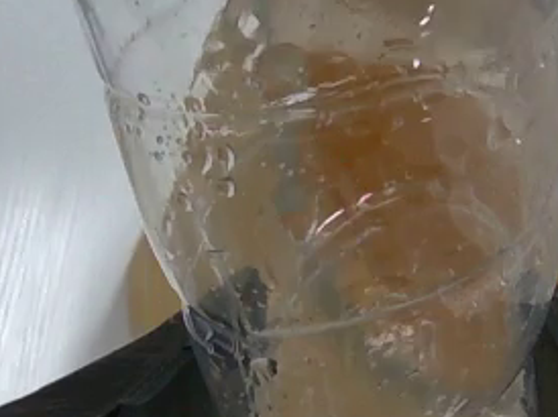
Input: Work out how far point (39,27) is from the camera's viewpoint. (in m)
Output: 0.638 meters
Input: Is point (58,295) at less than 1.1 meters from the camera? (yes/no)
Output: Yes
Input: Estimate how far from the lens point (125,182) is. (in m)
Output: 0.611 meters
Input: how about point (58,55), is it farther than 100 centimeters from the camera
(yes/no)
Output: No
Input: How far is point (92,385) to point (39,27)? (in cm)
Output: 58.6 centimeters
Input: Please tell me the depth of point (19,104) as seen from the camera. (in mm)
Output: 605 millimeters
